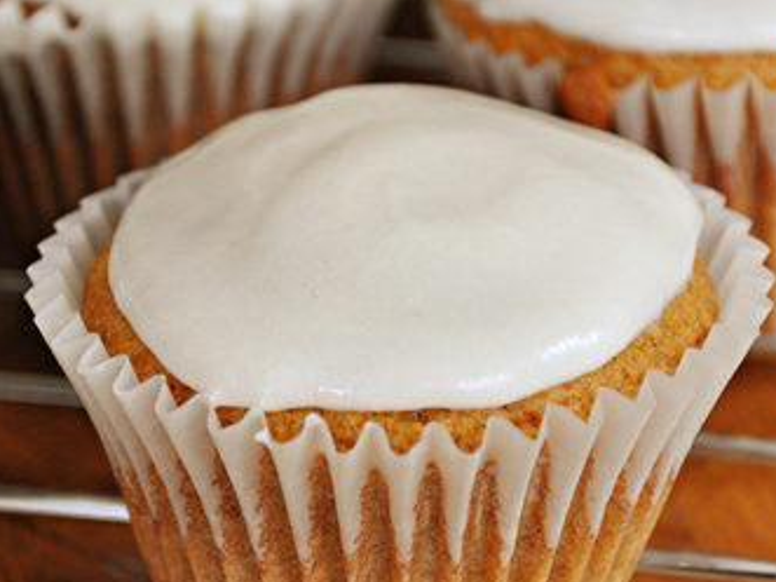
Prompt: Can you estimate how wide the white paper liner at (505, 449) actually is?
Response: 0.058 m

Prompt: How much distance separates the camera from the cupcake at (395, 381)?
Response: 0.215 m

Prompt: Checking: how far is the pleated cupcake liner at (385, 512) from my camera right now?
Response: 0.221 m

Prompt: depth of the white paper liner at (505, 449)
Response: 0.215 m

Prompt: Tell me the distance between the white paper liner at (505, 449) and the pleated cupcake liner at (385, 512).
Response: 0.014 m

